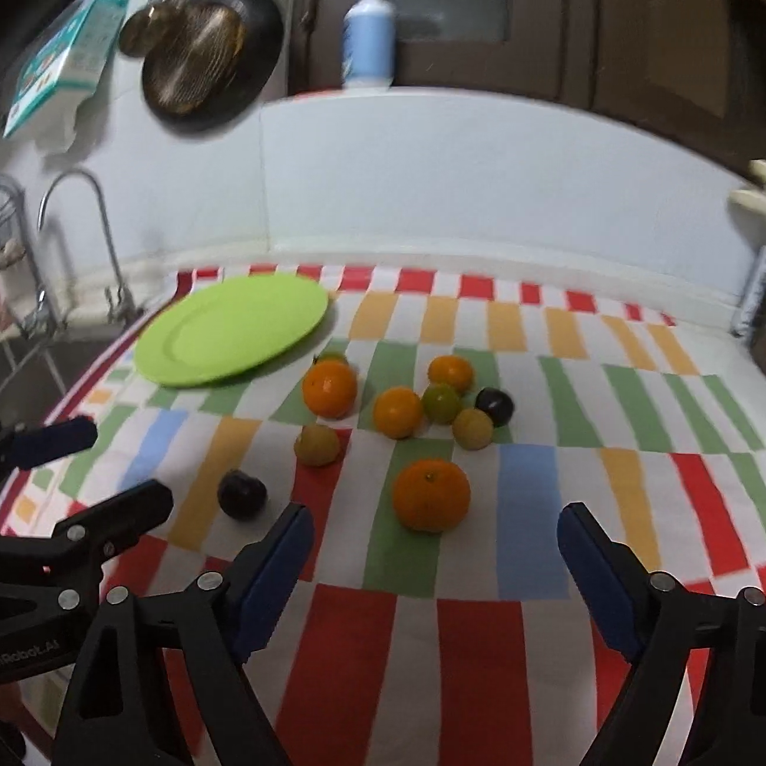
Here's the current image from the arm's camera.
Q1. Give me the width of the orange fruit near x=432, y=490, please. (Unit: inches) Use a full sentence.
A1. The width of the orange fruit near x=432, y=490 is 1.6 inches.

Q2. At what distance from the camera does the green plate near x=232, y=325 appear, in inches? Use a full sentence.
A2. The green plate near x=232, y=325 sits 13.3 inches from the camera.

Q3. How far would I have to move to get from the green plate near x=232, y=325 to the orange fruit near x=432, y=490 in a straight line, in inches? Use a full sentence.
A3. The segment joining the green plate near x=232, y=325 and the orange fruit near x=432, y=490 has a length of 11.7 inches.

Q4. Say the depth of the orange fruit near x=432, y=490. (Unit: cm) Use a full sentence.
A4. Measured from the camera, the orange fruit near x=432, y=490 is 17.8 centimetres away.

